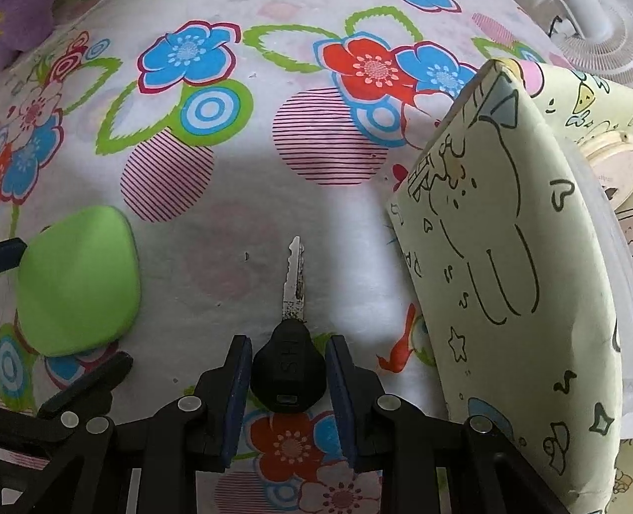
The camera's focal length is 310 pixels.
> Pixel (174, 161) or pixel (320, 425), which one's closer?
Pixel (320, 425).
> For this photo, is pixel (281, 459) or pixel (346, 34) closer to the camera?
Pixel (281, 459).
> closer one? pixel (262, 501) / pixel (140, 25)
Pixel (262, 501).
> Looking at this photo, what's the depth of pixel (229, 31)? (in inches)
About 6.7 inches.
